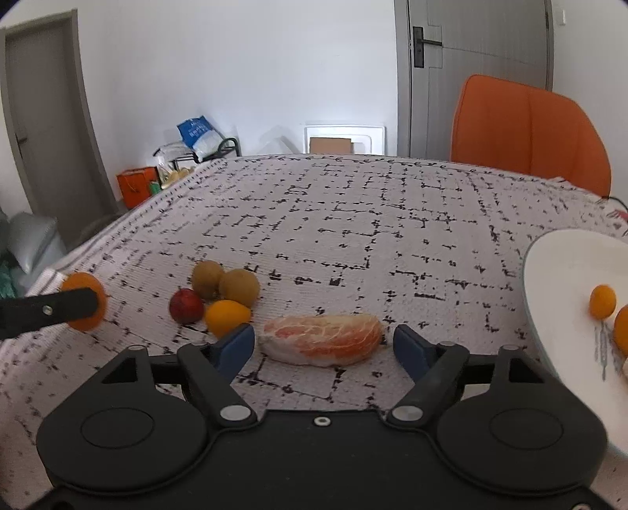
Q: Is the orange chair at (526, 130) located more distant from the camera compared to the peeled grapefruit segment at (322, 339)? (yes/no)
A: Yes.
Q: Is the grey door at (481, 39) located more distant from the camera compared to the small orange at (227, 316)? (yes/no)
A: Yes.
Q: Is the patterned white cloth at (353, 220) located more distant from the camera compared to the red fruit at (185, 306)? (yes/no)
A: Yes.
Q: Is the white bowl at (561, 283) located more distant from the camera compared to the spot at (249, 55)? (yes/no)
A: No.
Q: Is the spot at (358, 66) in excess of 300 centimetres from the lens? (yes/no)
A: No.
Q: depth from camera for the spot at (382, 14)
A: 1096 millimetres.
